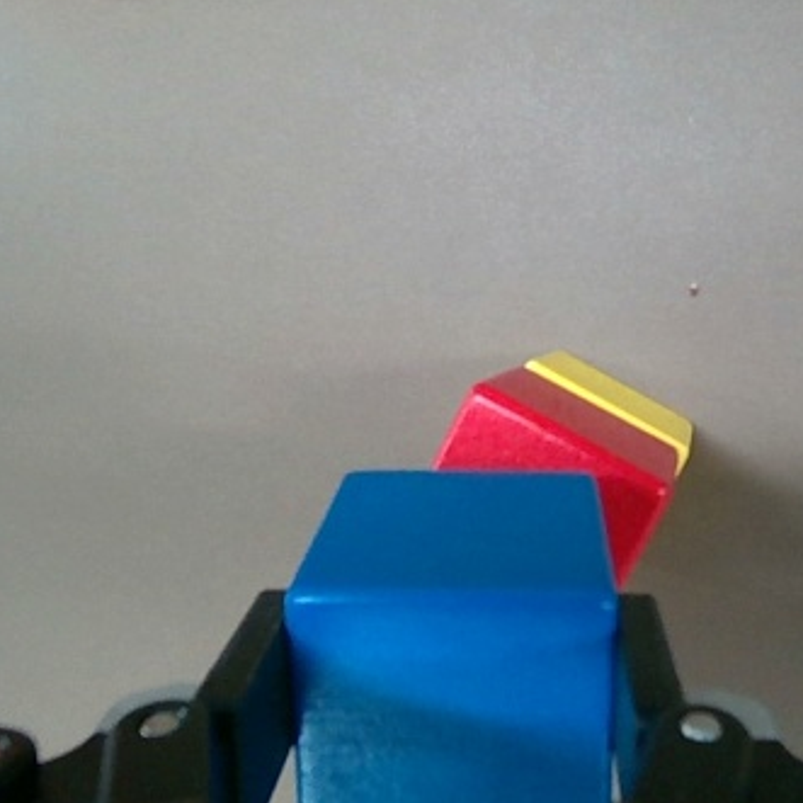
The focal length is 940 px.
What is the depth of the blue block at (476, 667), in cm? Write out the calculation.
Real size ≈ 4.7 cm
Opposite edges: (292, 667), (614, 667)
Size in the image = 614 - 292 = 322 px
Distance = focal length * real size / size in the image = 940 * 4.7 / 322 = 13.7 cm
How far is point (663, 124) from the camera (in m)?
0.293
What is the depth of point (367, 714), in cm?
13.5
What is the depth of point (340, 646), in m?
0.134
